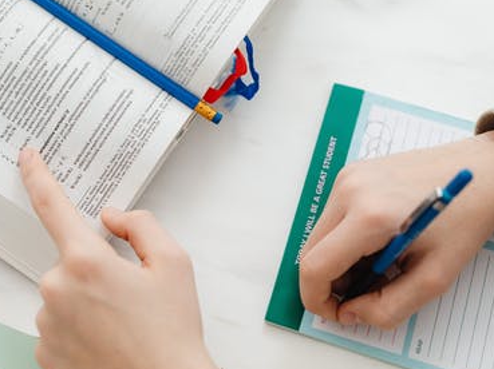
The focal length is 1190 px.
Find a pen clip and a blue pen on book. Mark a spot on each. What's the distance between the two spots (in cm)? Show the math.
Pen clip: pixel (423, 207), depth ≈ 70.1 cm
Blue pen on book: pixel (410, 233), depth ≈ 72.9 cm
Difference across the image ≈ 1.7 cm
Depth difference = 72.9 − 70.1 = 2.8 cm
Straight-line distance = √(difference across the image² + depth difference²) = √(1.7² + 2.8²) = 3.3 cm
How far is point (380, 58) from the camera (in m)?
0.914
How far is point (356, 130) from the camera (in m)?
0.891
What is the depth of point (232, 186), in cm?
88.8
